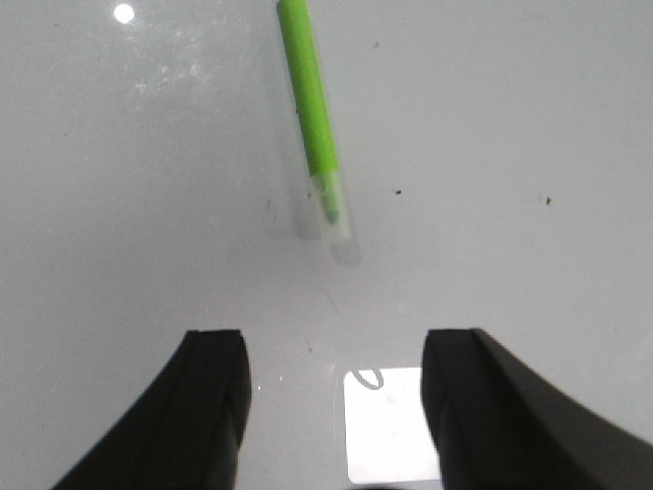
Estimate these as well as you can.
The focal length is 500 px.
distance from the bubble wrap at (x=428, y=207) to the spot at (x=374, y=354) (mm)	not in the image
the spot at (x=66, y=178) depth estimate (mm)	260
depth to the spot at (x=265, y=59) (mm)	271
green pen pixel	(x=310, y=102)
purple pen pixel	purple pen not visible
